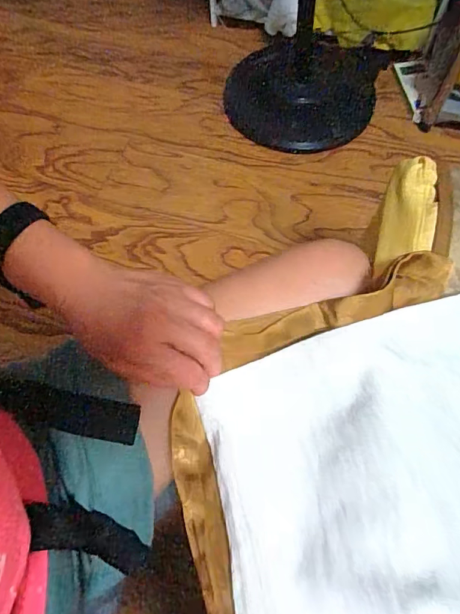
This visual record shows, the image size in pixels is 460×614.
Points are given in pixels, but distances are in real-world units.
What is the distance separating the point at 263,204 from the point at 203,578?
31.97 inches

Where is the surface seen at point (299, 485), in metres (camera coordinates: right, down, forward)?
(0.049, 0.124, 0.327)

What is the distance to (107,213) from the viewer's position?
3.209 feet

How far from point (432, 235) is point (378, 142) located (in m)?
0.800

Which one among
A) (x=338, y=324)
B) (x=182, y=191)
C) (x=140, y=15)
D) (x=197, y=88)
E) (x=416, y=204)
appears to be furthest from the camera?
(x=140, y=15)

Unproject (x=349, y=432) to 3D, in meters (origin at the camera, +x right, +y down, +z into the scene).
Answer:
(0.086, 0.089, 0.329)

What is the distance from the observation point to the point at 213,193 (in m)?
1.012

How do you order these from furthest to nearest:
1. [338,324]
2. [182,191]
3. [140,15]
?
[140,15], [182,191], [338,324]

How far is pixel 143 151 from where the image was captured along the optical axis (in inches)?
41.60

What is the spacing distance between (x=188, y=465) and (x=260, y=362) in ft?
0.314

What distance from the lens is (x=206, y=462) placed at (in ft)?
1.137

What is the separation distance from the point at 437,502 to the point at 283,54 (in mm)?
1225

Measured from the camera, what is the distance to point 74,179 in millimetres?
1025

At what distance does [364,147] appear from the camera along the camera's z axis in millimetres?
1042

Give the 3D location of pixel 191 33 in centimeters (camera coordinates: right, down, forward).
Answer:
(-11.6, -82.9, 122.1)

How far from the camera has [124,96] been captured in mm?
1122

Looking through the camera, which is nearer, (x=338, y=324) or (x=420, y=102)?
(x=338, y=324)

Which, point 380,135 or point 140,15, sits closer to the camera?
point 380,135

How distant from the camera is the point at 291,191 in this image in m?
0.997

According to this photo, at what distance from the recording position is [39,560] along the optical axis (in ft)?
1.057

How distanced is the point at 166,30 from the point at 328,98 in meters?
0.539

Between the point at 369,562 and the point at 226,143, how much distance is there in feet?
3.171

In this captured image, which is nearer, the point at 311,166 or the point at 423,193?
the point at 423,193
